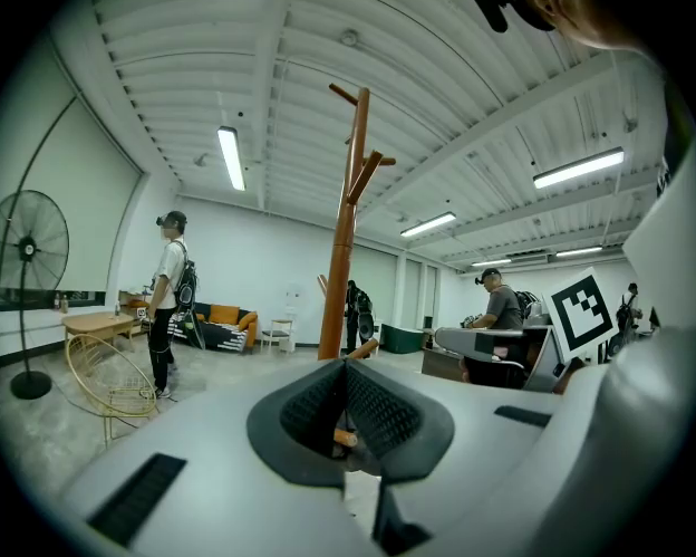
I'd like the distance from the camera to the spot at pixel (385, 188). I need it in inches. 114.3 in.
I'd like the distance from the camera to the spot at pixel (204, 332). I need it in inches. 103.7 in.
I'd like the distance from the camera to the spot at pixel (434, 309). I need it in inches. 235.1 in.
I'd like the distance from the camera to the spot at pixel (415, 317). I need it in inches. 225.1 in.
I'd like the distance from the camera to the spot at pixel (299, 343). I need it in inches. 154.9 in.
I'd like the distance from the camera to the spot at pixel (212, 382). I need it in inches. 64.7 in.
